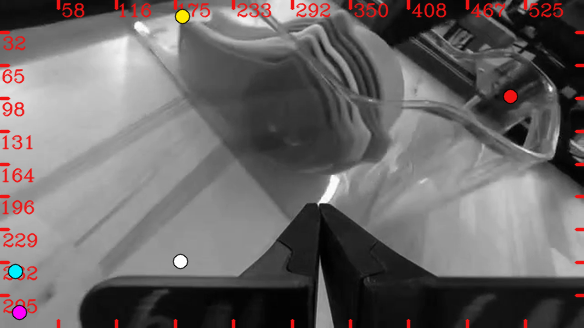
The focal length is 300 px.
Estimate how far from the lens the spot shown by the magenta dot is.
9.9 cm
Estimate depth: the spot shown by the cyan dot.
10.5 cm
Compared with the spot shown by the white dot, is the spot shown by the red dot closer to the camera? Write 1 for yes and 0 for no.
0
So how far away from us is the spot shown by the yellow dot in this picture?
24.5 cm
